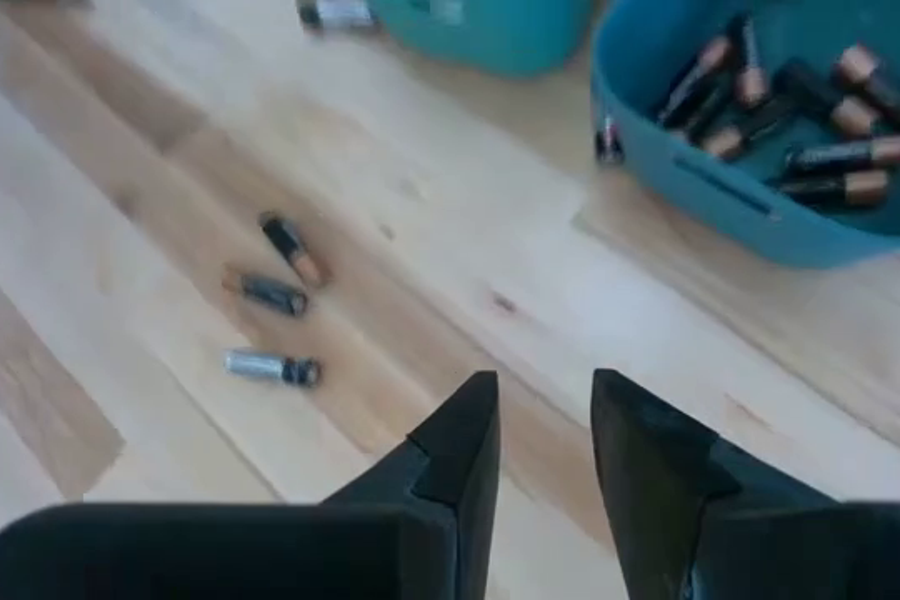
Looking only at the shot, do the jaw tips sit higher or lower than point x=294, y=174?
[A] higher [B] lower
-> [B] lower
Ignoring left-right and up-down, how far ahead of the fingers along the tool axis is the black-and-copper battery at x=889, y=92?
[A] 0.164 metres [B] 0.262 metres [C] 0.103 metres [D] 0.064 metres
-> [A] 0.164 metres
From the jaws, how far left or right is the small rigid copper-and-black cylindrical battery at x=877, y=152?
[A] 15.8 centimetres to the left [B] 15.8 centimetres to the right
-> [B] 15.8 centimetres to the right
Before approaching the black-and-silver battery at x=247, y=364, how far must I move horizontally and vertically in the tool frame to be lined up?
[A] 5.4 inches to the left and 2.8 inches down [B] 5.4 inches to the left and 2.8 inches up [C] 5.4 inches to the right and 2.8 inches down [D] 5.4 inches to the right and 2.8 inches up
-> [A] 5.4 inches to the left and 2.8 inches down
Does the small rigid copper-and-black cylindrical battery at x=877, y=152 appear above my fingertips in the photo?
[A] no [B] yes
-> [B] yes
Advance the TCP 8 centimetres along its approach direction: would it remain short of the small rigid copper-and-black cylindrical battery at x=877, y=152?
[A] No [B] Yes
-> [B] Yes
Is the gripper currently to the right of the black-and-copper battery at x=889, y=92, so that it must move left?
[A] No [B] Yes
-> [A] No
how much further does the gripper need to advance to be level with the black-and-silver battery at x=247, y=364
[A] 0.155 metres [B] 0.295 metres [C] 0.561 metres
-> [A] 0.155 metres
